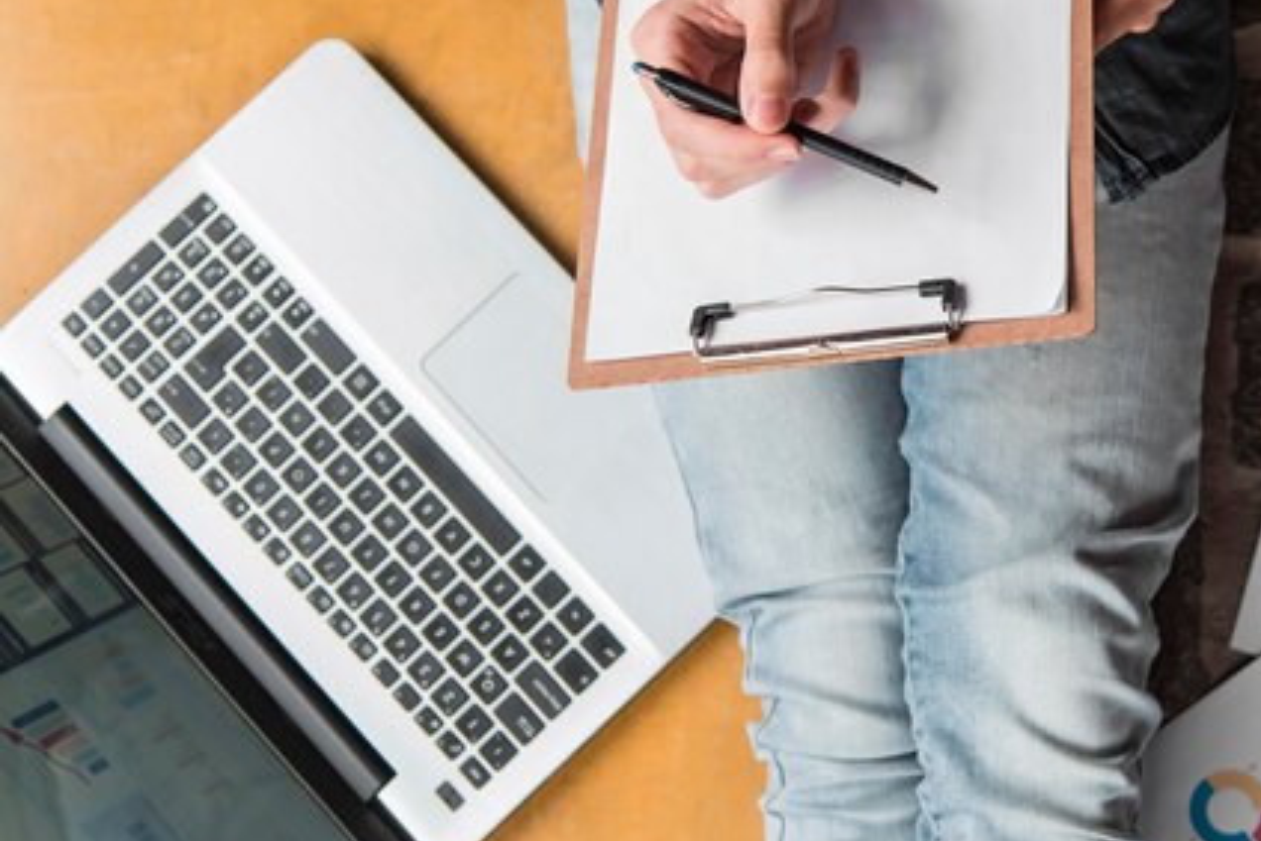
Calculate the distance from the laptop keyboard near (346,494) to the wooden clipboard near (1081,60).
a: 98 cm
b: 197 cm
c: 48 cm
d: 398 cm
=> c
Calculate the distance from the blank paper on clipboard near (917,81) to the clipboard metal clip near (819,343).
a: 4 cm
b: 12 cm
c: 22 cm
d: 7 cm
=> b
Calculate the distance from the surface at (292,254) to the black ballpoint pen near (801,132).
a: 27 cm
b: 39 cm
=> b
